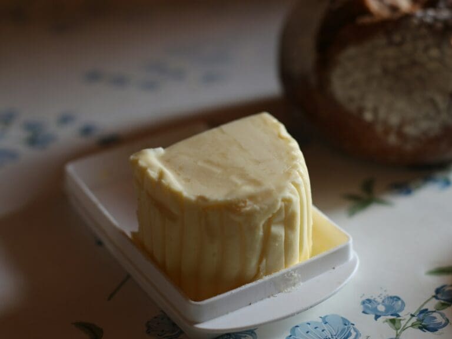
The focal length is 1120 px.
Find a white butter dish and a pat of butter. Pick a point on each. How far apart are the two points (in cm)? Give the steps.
White butter dish: at (222, 310), depth ≈ 54.2 cm
Pat of butter: at (224, 205), depth ≈ 52.9 cm
Difference across the image ≈ 5.1 cm
Depth difference = 54.2 − 52.9 = 1.3 cm
Distance = √(difference across the image² + depth difference²) = √(5.1² + 1.3²) = 5.3 cm
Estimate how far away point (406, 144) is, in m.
0.664
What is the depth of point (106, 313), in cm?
57.2
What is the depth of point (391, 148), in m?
0.668
